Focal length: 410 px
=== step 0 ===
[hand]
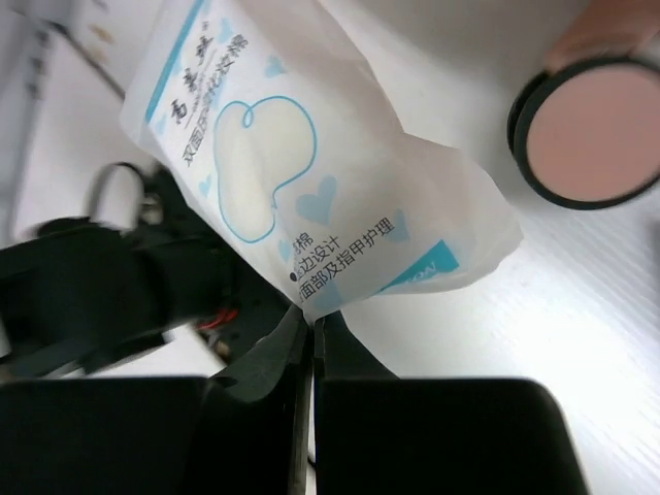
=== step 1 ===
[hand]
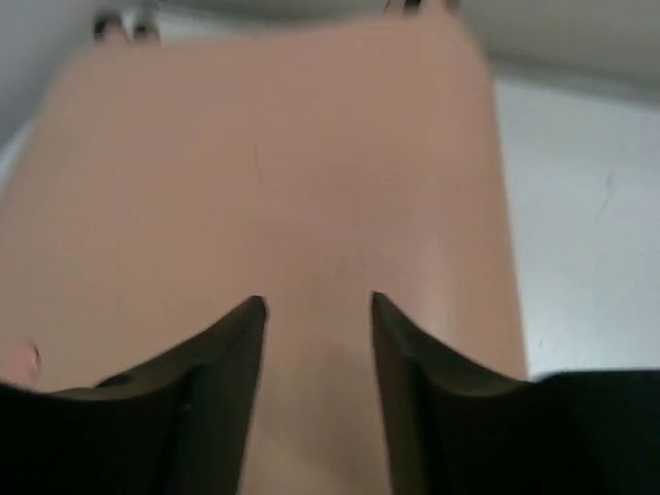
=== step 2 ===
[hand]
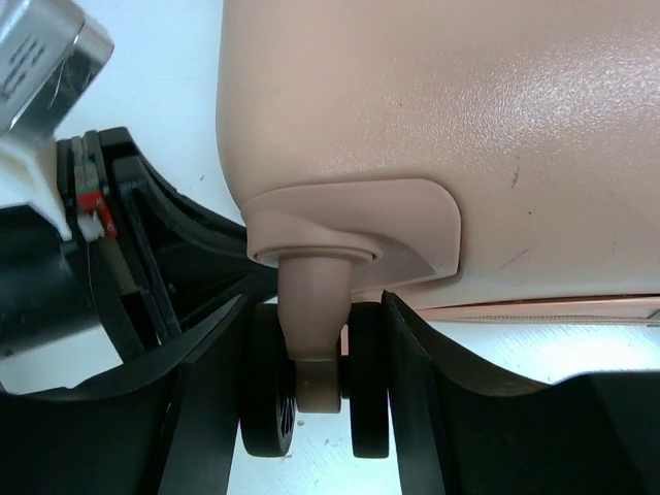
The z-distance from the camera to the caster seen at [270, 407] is 0.127 meters.
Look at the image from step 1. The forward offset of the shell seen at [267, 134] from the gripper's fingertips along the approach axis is 0.142 meters.
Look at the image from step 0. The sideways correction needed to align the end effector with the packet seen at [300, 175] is 0.004 meters left.
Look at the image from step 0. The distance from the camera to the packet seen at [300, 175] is 0.115 meters.
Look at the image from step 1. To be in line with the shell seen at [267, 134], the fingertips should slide 0.035 meters left.
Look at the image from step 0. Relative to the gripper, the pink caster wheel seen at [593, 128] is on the right.
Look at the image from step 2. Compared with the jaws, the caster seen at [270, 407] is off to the left.
